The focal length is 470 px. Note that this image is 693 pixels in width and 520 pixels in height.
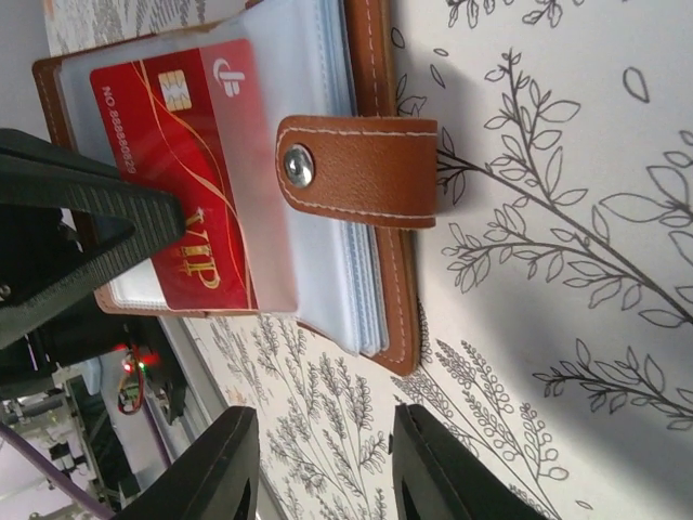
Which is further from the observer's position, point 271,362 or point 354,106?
point 271,362

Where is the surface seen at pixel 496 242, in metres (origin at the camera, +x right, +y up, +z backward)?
(0.030, 0.004, -0.095)

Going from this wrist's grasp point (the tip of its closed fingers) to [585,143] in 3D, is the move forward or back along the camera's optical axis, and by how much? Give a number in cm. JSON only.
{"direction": "back", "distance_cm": 1.8}

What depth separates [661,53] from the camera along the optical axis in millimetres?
66

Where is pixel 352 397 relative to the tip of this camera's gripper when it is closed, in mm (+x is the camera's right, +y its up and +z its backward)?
(5, -10, -58)

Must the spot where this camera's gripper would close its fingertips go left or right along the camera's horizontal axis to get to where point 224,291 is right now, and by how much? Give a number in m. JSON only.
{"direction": "left", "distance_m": 0.039}

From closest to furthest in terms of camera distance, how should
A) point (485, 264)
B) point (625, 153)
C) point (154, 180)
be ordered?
1. point (625, 153)
2. point (485, 264)
3. point (154, 180)

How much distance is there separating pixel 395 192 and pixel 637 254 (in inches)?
1.65

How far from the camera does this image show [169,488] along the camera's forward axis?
0.195ft

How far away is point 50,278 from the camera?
15.1 centimetres

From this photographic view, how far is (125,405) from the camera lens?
356 millimetres

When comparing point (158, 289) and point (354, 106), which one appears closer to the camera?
point (354, 106)

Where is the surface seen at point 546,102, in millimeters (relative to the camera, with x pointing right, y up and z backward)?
(33, 26, -80)

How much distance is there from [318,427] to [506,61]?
0.469ft

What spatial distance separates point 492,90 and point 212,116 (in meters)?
0.083

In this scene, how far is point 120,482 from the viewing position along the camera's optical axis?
2.824 metres

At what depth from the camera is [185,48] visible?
0.427 feet

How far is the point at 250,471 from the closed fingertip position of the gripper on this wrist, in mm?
18

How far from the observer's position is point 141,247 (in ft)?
0.495

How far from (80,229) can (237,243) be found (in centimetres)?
6.6

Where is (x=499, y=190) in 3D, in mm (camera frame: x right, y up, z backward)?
(29, 13, -91)

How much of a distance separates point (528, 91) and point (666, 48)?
0.067 feet

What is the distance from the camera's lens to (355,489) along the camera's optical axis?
0.546 ft

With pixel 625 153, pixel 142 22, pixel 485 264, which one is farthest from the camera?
pixel 142 22

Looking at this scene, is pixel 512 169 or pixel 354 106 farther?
pixel 354 106

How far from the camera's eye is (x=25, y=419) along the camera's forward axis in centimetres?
284.6

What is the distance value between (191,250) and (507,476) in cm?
11.5
